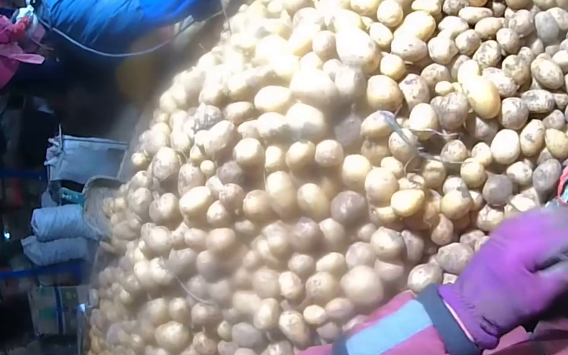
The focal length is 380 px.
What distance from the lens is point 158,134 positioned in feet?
2.163

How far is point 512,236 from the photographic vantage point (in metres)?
0.269

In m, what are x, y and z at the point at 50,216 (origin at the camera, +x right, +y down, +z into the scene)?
(-1.940, 0.261, 2.689)

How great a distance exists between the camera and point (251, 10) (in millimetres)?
712

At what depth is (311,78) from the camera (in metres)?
0.507

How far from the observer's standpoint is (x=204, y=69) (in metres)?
0.670

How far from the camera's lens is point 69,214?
2.780 m

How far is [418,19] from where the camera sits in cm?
51.4

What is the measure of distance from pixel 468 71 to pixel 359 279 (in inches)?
13.21

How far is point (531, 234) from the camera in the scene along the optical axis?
0.257 m

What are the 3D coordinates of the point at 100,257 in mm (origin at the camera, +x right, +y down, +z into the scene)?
(-594, 235, 1090)

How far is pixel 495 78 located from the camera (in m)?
0.451

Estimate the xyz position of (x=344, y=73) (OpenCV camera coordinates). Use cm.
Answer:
(7.8, -14.1, 49.3)

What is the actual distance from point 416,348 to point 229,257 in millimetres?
376
